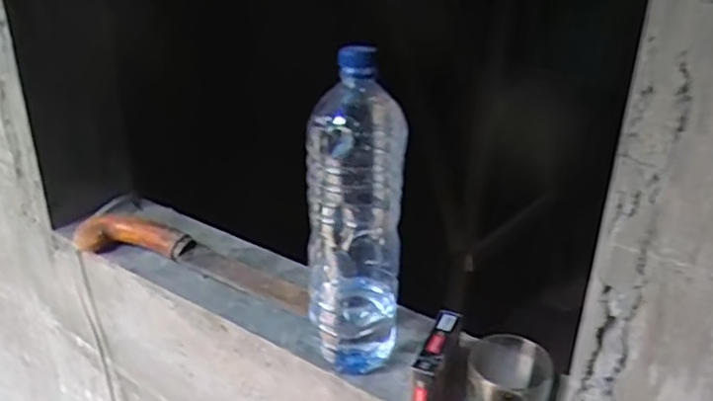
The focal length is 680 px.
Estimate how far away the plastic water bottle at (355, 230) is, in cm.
62.8
